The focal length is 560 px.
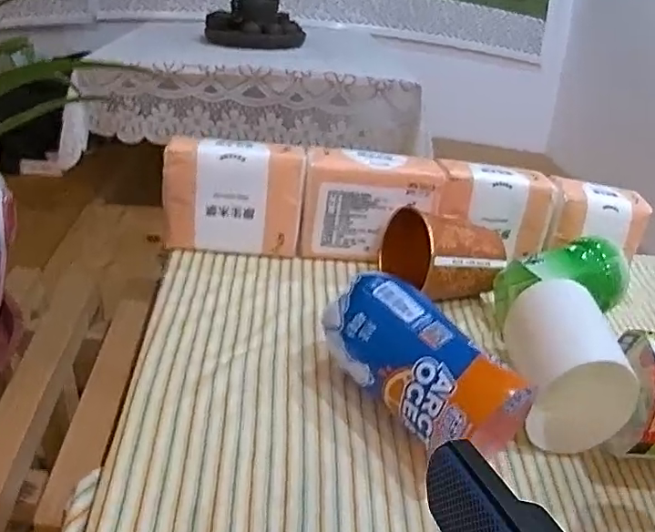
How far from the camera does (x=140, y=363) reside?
33.7 centimetres

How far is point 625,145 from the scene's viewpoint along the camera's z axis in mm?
1455

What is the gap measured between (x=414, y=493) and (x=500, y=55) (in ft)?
5.808

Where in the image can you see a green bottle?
(573, 271)

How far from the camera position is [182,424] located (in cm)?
29.7

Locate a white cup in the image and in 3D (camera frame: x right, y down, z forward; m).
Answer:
(573, 366), at (0.140, 0.054, 0.289)

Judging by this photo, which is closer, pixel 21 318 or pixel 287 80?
pixel 21 318

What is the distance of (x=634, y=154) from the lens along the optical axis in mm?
1415

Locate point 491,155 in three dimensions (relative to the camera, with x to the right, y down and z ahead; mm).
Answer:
(567, -366, 1829)

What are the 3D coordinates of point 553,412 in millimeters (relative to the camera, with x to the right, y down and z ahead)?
(136, 83, 304)

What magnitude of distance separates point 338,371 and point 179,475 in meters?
0.128

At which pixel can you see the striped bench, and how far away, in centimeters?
(268, 526), 25.2 centimeters

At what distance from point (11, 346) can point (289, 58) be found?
96.9 cm

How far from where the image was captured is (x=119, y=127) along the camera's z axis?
1.077m

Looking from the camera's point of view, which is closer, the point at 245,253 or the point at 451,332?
the point at 451,332

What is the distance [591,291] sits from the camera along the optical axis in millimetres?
410

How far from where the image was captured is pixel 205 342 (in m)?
0.360

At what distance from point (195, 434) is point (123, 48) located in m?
1.096

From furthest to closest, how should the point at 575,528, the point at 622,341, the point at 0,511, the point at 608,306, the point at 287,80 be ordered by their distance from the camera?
the point at 287,80 > the point at 608,306 > the point at 622,341 > the point at 575,528 > the point at 0,511

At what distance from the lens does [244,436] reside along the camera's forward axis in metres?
0.299
